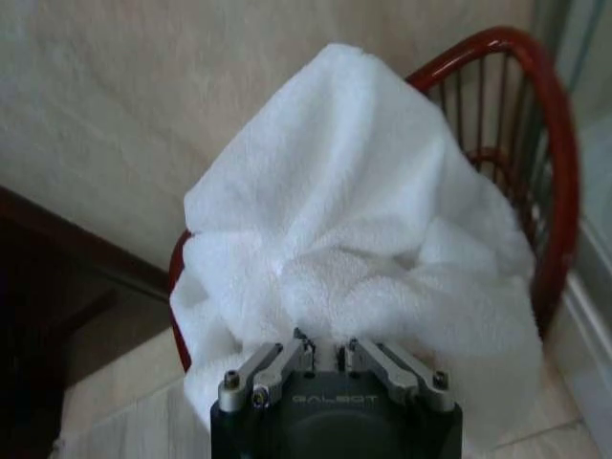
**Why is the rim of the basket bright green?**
It isn't green; it's dark red.

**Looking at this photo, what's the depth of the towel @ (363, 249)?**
I'd say 8 in.

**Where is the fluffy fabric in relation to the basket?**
The fluffy fabric is draped in and over the basket.

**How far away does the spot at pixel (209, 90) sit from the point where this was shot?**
I'd say 11 in.

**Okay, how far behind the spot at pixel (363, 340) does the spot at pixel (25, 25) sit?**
My estimate is 3 in.

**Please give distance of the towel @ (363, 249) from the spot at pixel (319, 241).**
My estimate is 1 in.

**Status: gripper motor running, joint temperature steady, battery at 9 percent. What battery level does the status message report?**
9 percent

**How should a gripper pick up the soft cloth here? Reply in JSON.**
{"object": "soft cloth", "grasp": "pinch a raised fold", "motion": "lift slowly straight up", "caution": "avoid catching the basket rim"}

